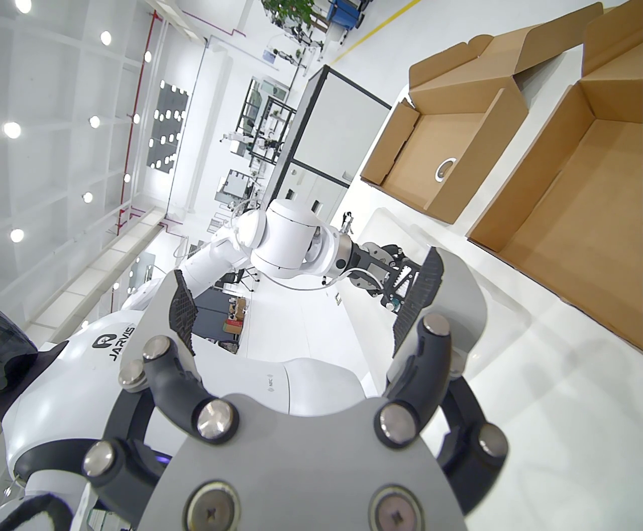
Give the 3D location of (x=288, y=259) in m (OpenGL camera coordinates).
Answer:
(-0.029, -0.001, -0.333)

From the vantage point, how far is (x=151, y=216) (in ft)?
19.652

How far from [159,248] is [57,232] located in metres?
2.027

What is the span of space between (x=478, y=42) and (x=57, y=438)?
1.114m

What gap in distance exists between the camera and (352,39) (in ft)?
14.231

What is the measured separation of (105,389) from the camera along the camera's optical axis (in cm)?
32.8

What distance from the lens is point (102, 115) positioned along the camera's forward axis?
13.444 ft

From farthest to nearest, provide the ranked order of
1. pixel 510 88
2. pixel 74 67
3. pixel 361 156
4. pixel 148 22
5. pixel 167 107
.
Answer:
pixel 167 107
pixel 148 22
pixel 74 67
pixel 361 156
pixel 510 88

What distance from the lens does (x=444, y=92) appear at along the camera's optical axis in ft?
1.533

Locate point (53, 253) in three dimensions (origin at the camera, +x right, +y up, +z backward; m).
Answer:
(-4.464, 0.107, -4.047)

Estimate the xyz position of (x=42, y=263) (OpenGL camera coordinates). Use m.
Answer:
(-4.472, -0.075, -3.856)

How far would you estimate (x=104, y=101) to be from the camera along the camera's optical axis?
4012mm

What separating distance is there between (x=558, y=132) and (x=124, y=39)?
6.132 metres

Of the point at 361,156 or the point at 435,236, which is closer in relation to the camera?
the point at 435,236

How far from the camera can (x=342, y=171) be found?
112.6 centimetres

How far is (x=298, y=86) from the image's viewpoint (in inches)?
202.08

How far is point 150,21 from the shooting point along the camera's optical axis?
167.67 inches

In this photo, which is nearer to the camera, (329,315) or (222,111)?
(329,315)

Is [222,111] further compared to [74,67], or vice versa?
[222,111]

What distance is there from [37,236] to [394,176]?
546.2 centimetres

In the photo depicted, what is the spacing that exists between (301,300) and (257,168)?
3.541 metres

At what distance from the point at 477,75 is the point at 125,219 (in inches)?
283.66

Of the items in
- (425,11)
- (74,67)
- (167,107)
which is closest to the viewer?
(425,11)
